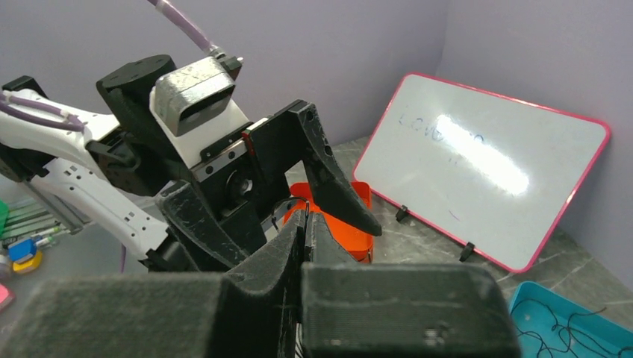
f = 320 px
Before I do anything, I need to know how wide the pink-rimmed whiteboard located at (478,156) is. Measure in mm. 298 millimeters
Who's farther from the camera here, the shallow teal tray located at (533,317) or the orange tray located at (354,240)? the orange tray
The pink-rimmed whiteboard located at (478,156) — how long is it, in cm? 41.8 centimeters
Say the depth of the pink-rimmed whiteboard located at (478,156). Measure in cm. 64.9 centimeters
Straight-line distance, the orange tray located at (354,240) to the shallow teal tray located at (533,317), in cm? 34.2 centimeters
